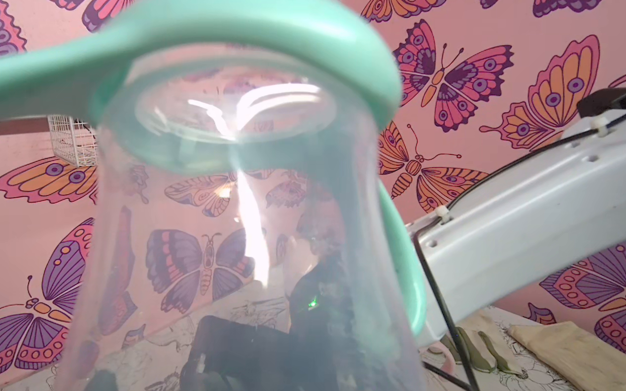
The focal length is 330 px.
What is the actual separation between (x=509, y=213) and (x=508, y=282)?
4.0cm

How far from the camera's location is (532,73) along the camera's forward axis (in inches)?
26.58

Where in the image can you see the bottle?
[240,266]

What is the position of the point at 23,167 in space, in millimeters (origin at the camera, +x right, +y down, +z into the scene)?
(-442, -40, 432)

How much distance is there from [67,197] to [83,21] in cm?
27.1

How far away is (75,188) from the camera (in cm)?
49.5

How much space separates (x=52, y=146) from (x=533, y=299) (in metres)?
0.919

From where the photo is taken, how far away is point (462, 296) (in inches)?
8.82

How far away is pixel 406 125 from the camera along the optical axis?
32.93 inches

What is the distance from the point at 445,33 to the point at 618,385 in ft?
1.997

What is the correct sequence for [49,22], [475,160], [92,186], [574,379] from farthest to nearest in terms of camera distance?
[475,160], [574,379], [92,186], [49,22]

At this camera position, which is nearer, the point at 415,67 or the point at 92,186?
the point at 92,186

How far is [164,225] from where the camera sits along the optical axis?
0.109m

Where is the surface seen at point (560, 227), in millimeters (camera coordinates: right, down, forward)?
(137, 17, 222)

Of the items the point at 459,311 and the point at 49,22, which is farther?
the point at 49,22

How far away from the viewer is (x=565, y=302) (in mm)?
718

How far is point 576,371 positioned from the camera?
1.900 feet

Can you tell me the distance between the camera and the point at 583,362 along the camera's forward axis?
603 mm
